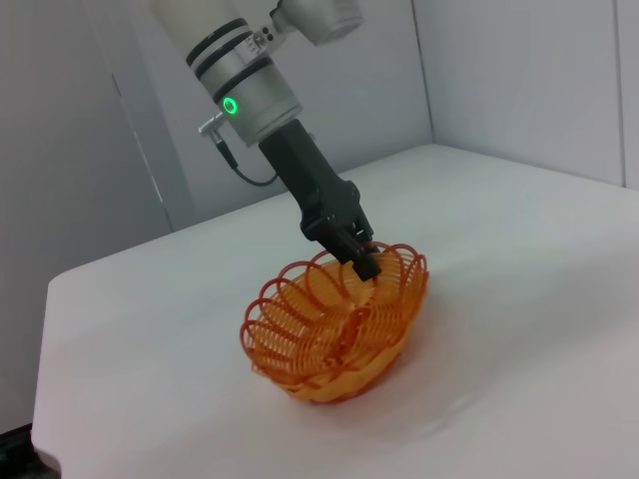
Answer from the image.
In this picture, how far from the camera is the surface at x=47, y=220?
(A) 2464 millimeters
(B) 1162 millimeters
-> B
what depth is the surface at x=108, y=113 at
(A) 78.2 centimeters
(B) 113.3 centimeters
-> B
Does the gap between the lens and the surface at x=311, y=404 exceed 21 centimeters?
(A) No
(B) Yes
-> B
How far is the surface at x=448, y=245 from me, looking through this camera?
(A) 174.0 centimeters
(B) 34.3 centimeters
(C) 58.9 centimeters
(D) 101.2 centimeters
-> C
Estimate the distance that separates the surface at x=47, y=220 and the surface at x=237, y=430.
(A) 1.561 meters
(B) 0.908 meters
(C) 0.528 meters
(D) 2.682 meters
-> B
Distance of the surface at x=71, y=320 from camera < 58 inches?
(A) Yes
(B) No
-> A
